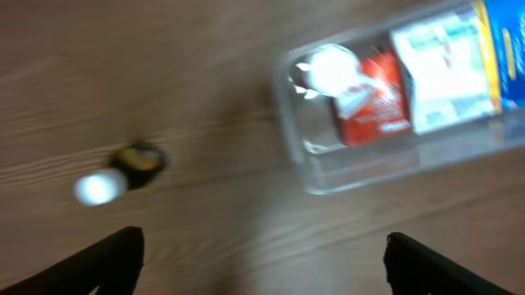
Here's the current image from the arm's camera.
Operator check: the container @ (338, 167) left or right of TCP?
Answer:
Right.
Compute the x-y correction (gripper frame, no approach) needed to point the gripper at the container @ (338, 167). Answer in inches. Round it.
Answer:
Right by 4 in, then down by 4 in.
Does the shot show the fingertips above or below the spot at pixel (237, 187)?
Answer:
Below.
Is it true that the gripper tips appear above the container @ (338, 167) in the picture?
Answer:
No.
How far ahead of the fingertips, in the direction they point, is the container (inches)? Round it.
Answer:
9 in.
